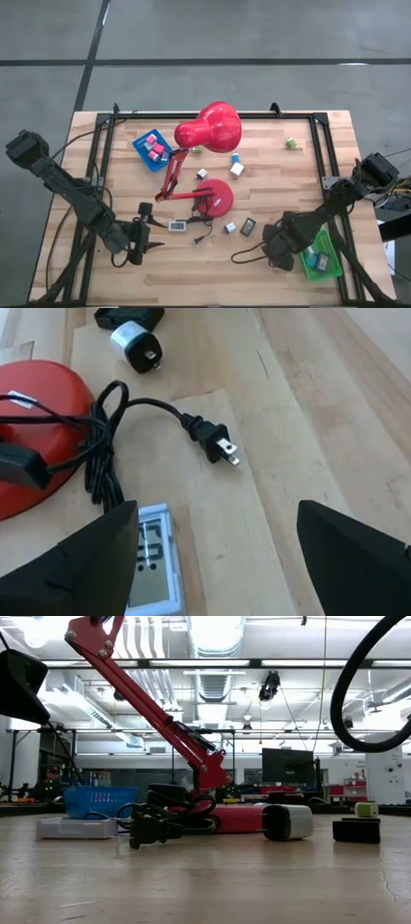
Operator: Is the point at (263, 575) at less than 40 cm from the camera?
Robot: Yes.
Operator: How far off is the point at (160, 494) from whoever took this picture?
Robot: Roughly 23.2 cm.
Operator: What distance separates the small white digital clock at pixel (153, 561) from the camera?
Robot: Roughly 19.4 cm.
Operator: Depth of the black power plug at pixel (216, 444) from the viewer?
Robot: Roughly 22.8 cm.
